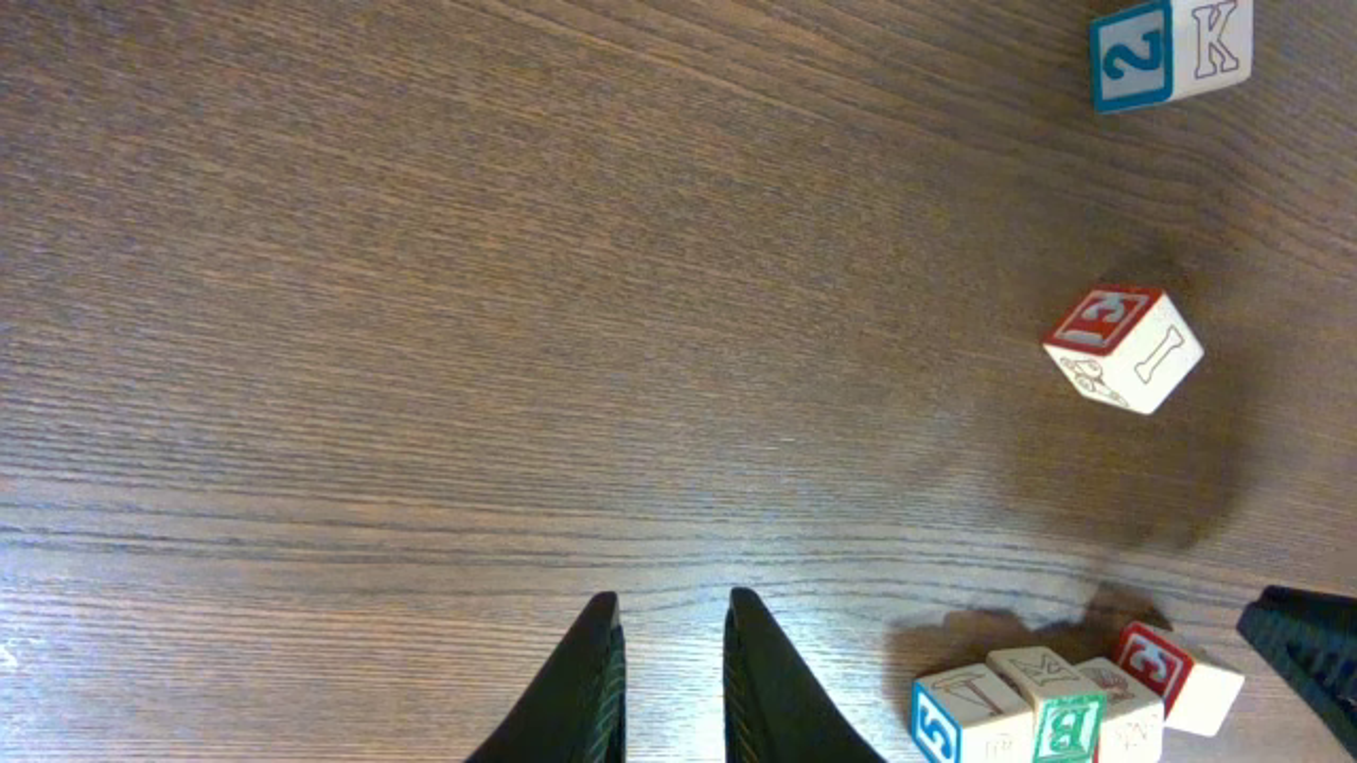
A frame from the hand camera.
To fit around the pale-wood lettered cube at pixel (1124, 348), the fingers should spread 0.04m.
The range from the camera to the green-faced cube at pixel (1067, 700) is 0.25m.
